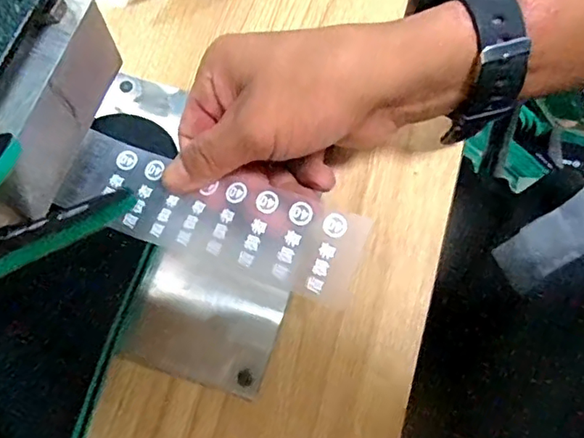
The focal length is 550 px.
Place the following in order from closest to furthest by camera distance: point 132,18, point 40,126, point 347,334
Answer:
point 40,126
point 347,334
point 132,18

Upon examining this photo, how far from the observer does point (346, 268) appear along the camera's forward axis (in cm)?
27.8

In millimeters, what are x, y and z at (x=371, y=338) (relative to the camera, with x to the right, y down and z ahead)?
(39, 58, 269)

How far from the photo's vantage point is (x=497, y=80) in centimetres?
22.8

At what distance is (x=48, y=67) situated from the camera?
19.0 cm

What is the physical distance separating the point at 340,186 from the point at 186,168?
82 millimetres

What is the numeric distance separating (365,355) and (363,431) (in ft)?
0.11

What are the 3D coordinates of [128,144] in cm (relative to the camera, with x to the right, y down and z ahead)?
(-8.3, -3.8, 27.8)

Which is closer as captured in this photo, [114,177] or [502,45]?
[502,45]

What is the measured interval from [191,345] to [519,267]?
0.29 metres

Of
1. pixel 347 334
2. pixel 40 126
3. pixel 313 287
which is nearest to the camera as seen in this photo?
pixel 40 126

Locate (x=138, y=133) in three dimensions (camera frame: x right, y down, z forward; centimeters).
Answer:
(-7.8, -4.4, 28.1)

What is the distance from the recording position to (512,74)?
0.23 metres

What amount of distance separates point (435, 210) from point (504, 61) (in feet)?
0.30

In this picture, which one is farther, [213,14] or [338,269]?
[213,14]

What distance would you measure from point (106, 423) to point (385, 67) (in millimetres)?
200

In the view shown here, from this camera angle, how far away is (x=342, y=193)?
0.941 ft

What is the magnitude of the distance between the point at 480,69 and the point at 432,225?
0.296ft

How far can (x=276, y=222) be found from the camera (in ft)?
0.81

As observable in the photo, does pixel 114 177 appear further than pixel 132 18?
No

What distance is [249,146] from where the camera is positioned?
9.18 inches

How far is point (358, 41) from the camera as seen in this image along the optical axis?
222mm

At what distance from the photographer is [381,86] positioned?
8.59 inches
